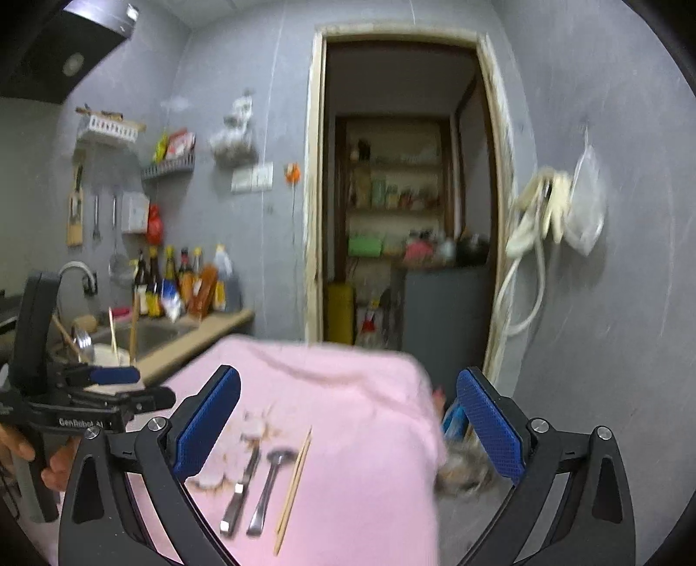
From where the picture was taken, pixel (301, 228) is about 91 cm away.
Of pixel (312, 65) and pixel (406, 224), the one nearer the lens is pixel (312, 65).
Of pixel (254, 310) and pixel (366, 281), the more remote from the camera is pixel (366, 281).
